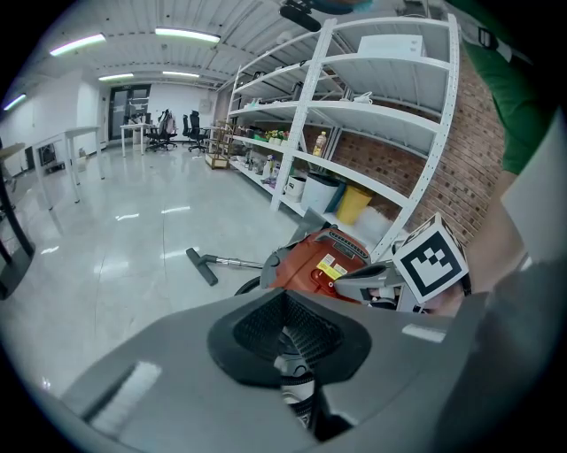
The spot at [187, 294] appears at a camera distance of 19 inches.
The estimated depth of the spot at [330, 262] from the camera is 11 inches.
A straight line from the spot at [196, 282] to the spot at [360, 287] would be 26 inches long.
